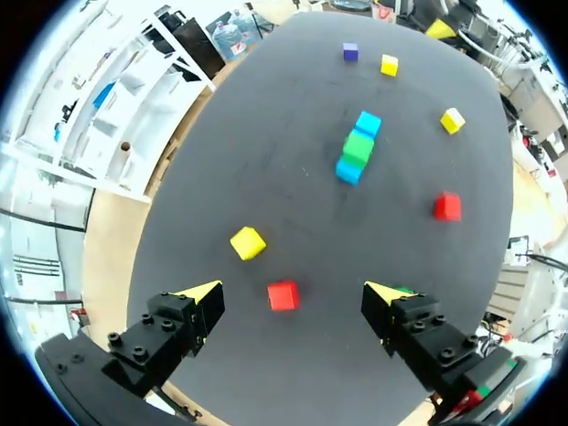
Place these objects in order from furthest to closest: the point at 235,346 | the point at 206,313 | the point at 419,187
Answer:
1. the point at 235,346
2. the point at 419,187
3. the point at 206,313

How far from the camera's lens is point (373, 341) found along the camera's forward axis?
20.3 centimetres

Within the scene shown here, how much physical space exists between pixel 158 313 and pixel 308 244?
21.0 cm

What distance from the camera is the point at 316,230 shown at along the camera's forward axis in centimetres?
25.4

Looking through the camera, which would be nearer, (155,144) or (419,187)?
(419,187)

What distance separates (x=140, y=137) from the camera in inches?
49.62

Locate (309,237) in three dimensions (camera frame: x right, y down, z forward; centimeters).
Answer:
(3.4, 3.2, 25.4)

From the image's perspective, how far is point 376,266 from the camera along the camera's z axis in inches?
8.83

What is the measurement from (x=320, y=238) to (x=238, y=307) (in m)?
0.162

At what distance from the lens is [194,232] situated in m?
0.303

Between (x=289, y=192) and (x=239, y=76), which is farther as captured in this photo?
(x=239, y=76)

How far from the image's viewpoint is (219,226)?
292 millimetres

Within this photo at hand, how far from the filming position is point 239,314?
259 millimetres

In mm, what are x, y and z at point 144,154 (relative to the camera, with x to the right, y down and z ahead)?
(-1142, -478, 1209)

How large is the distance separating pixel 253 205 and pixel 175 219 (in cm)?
16.5

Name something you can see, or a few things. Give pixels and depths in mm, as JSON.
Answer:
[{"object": "red cube", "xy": [282, 295], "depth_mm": 222}]

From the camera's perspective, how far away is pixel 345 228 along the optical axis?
0.244m

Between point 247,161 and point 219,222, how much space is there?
108mm
